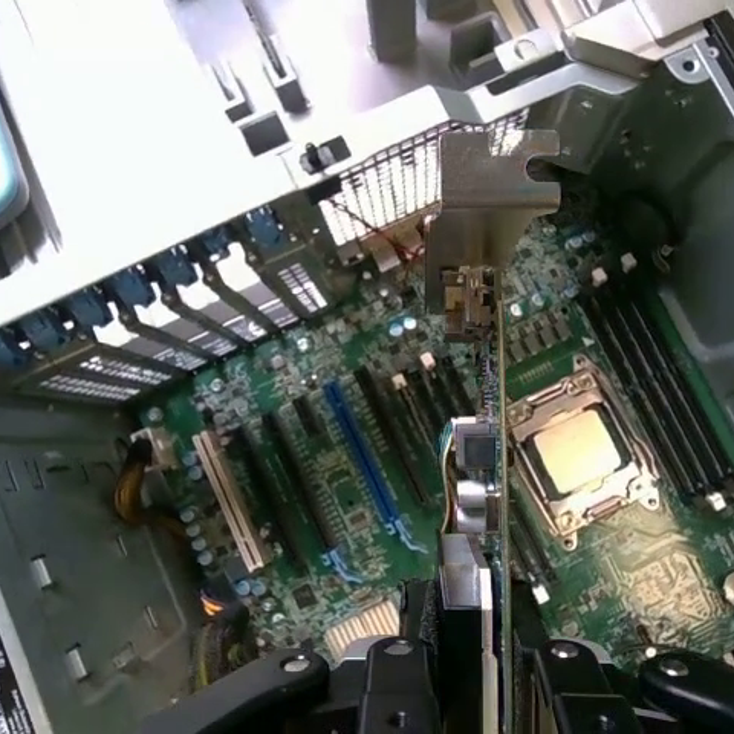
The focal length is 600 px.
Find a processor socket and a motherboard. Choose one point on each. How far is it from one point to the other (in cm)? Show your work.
Processor socket: pixel (584, 467), depth ≈ 35.5 cm
Motherboard: pixel (300, 462), depth ≈ 36.4 cm
Offset in the image plane ≈ 16.9 cm
Depth offset = 36.4 − 35.5 = 0.9 cm
Distance = √(offset in the image plane² + depth offset²) = √(16.9² + 0.9²) = 16.9 cm
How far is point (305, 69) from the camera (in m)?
0.412
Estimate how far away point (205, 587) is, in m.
0.330
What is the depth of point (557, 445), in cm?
35.6
